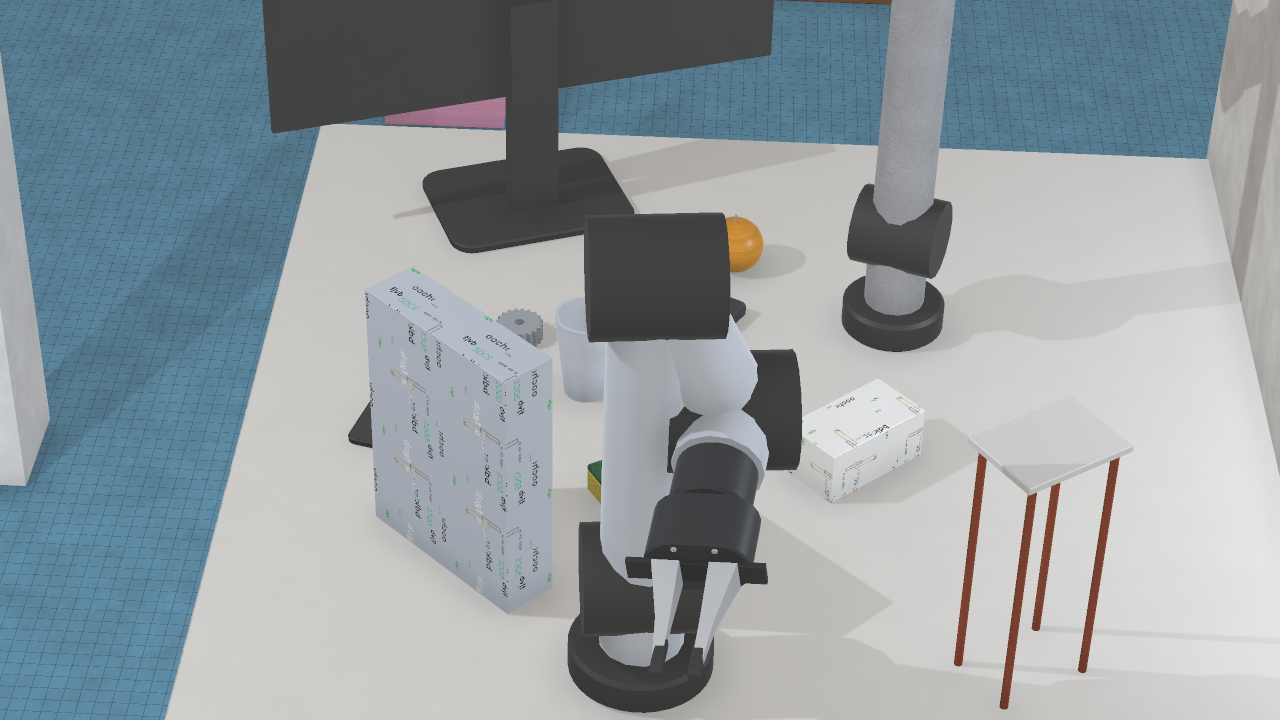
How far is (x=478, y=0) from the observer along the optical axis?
119.71 inches

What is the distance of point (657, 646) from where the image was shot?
219.8 centimetres

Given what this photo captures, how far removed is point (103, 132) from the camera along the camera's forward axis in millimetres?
4936

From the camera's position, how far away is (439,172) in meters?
3.255

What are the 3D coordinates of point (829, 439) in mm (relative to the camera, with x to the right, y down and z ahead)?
(191, 80, 2779)

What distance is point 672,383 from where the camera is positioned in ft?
7.562

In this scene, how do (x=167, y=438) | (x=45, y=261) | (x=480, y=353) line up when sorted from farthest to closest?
(x=45, y=261), (x=167, y=438), (x=480, y=353)

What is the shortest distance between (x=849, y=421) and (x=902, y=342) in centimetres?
21.5

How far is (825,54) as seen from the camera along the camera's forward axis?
520.9cm

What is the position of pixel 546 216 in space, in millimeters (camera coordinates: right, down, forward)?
(-108, -166, 3184)

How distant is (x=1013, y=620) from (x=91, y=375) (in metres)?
2.231

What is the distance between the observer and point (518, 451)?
254.1 centimetres

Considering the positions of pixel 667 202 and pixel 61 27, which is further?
pixel 61 27

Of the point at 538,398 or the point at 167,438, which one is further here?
the point at 167,438

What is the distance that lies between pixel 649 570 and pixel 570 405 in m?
0.666

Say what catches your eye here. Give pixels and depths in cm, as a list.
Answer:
- gear (523,324): 299.3 cm
- box (461,437): 257.5 cm

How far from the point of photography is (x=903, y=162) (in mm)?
2885

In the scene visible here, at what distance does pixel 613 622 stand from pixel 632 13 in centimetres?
88.7
